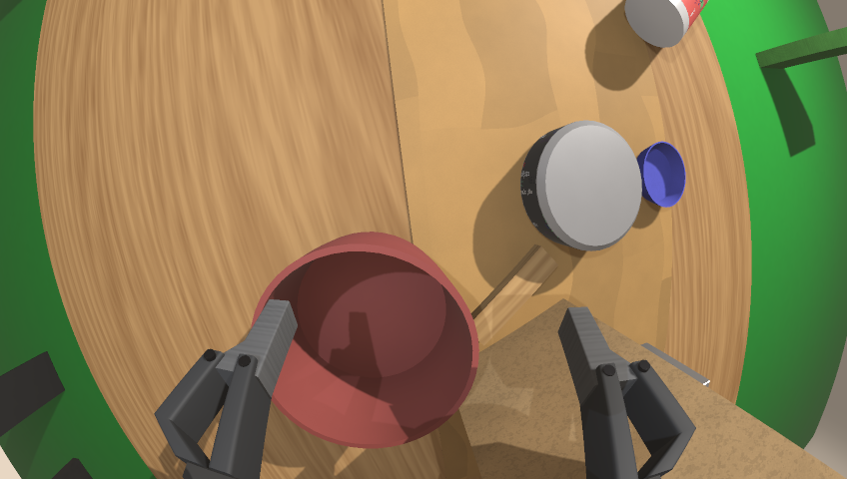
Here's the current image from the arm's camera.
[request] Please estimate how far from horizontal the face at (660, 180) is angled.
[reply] 0 deg
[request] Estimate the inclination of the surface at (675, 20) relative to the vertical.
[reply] 1 deg
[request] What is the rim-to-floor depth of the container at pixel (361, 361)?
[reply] 7 cm
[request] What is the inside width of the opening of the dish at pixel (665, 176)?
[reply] 5 cm
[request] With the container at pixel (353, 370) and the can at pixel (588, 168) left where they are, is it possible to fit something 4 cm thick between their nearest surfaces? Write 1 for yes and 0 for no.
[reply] 1
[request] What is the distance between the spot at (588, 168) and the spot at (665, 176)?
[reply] 11 cm
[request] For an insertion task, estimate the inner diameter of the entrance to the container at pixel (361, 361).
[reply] 10 cm
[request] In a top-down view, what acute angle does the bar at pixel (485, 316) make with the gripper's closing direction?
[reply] 48 deg
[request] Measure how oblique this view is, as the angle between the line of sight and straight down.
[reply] 9 deg
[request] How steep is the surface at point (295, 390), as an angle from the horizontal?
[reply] 89 deg
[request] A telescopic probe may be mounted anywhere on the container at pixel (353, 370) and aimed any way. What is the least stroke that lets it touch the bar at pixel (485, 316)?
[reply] 1 cm
